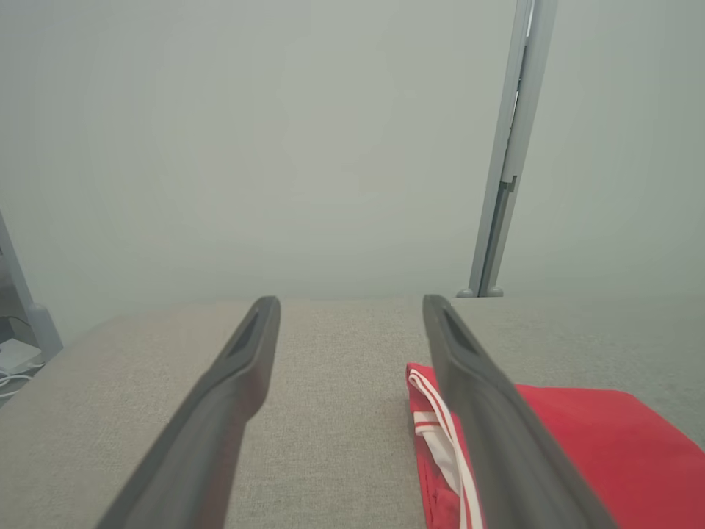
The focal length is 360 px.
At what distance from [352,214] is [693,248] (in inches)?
33.71

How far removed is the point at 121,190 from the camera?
0.691 m

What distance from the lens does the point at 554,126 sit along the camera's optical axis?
726 mm

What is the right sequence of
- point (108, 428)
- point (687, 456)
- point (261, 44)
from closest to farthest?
point (687, 456) → point (108, 428) → point (261, 44)

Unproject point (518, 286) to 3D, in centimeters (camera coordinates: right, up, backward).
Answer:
(40.9, -5.4, -87.2)

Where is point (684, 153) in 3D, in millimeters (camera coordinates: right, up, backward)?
(725, 245, -758)

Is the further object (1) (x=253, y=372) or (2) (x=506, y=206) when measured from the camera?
(2) (x=506, y=206)

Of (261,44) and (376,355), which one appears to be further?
(261,44)

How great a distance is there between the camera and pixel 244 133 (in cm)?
67.7

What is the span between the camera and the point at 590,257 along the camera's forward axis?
33.45 inches

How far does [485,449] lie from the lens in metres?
0.063

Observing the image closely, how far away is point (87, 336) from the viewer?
0.478m

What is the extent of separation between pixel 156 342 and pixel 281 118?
44.7cm

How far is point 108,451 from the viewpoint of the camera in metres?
0.282

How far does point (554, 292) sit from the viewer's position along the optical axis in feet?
2.899

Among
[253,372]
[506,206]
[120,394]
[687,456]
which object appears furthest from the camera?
[506,206]

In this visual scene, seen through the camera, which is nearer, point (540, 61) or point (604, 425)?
point (604, 425)

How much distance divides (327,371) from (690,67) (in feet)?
3.032

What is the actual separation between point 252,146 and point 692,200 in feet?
3.245

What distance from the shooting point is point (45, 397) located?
350mm

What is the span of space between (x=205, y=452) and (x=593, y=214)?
0.952m

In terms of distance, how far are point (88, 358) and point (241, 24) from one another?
562 mm

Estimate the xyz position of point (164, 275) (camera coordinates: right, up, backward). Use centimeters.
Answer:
(-39.9, -2.5, -76.7)
